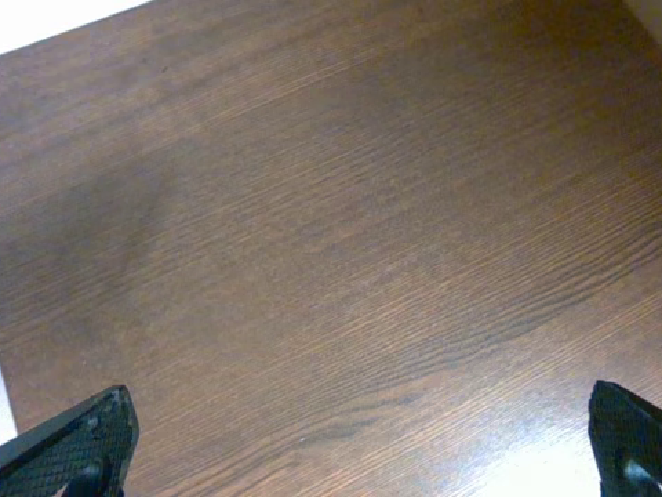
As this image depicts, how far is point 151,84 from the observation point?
0.401 meters

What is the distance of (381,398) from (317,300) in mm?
87

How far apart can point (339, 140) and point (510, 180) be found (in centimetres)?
15.2

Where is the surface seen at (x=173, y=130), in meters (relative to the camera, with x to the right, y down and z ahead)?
(-0.135, -0.101, 0.389)

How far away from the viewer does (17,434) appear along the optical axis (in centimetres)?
32.1

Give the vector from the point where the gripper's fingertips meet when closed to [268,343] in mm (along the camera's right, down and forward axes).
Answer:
(-51, 37, 245)

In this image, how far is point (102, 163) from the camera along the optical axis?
380mm

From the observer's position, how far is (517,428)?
325 mm

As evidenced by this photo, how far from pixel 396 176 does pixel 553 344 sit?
185mm

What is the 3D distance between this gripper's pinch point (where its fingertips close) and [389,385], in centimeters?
25.0

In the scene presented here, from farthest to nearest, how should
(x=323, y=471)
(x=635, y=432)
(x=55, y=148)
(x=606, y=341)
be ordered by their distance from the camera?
(x=55, y=148) > (x=606, y=341) > (x=323, y=471) > (x=635, y=432)

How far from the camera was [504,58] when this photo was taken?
0.416m

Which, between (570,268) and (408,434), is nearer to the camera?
(408,434)

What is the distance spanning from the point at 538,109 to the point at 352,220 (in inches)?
8.04

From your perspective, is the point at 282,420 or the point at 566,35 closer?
the point at 282,420

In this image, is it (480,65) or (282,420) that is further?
(480,65)

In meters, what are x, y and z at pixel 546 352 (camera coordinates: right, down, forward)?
(0.168, 0.081, 0.340)

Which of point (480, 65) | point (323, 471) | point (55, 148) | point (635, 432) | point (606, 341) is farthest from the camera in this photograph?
point (480, 65)

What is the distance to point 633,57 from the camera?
1.376 feet

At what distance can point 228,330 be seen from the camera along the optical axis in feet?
1.123

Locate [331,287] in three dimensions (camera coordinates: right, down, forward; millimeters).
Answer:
(1, 31, 352)

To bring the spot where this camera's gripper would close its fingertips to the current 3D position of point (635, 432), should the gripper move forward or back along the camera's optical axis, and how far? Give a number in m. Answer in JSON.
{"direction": "back", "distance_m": 0.018}

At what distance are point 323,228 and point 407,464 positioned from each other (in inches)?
7.39

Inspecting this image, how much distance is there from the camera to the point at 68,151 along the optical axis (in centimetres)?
38.3

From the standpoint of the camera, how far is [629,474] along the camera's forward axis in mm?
80

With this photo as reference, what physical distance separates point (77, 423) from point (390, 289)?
0.948ft

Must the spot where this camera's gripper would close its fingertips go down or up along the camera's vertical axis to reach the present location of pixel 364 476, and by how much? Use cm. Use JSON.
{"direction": "down", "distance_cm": 12.7}
